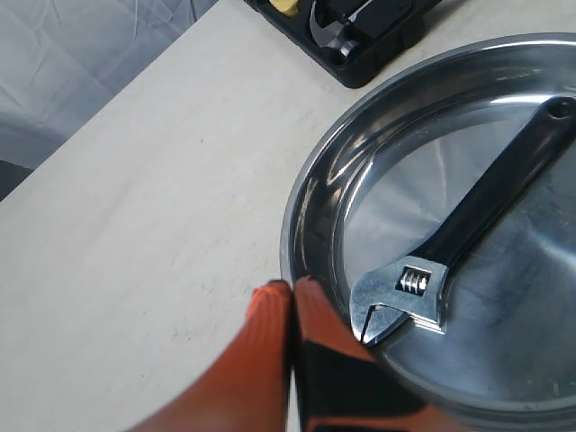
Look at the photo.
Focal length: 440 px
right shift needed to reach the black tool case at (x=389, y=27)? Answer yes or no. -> Yes.
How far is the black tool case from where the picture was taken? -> Roughly 35.4 cm.
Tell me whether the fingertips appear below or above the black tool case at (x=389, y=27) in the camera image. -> Below.
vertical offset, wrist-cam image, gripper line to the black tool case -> Up by 7.3 cm.
